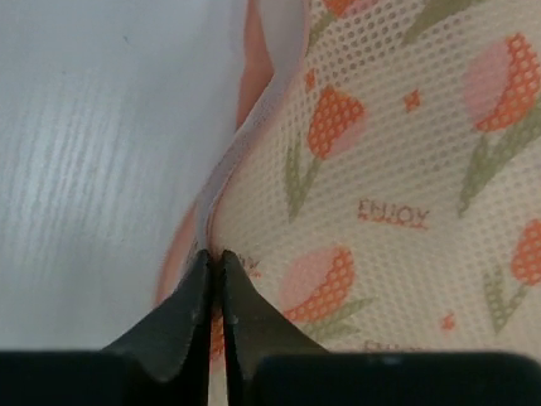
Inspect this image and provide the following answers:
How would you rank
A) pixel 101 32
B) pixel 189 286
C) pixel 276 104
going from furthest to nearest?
pixel 101 32
pixel 276 104
pixel 189 286

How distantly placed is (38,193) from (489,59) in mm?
161

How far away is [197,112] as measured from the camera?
184 mm

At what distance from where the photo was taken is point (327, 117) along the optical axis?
0.513 ft

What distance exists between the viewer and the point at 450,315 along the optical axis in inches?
6.59

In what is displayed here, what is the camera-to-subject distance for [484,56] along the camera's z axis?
15.6 cm

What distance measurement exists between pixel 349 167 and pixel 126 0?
101 mm

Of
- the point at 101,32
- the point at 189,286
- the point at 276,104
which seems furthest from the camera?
the point at 101,32

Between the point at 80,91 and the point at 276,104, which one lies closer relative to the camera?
the point at 276,104

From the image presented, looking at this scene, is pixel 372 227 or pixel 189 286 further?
pixel 372 227

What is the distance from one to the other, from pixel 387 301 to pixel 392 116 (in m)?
0.060

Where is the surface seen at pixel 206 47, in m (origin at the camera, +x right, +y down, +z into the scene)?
(-0.024, -0.058, 0.181)

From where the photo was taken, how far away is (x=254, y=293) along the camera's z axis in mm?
111

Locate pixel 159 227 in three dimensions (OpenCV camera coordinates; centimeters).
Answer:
(-4.3, 0.9, 18.7)

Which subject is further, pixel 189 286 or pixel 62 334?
pixel 62 334

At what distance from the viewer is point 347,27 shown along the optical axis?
154 millimetres

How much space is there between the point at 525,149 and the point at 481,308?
53mm

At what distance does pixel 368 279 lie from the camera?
16.5 cm

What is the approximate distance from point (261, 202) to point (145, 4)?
8.7 cm

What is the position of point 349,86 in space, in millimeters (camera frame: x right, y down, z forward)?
(24, -36, 156)

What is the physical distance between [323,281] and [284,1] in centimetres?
9.4

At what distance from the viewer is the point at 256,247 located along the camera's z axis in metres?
0.156

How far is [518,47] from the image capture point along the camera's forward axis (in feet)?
0.513
